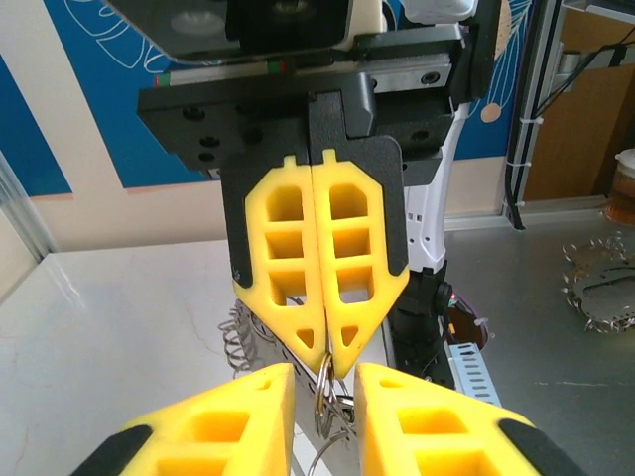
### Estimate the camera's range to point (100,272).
~78.5 centimeters

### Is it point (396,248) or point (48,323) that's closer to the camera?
Point (396,248)

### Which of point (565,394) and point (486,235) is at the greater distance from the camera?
Point (486,235)

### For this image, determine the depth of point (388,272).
~10.9 centimeters

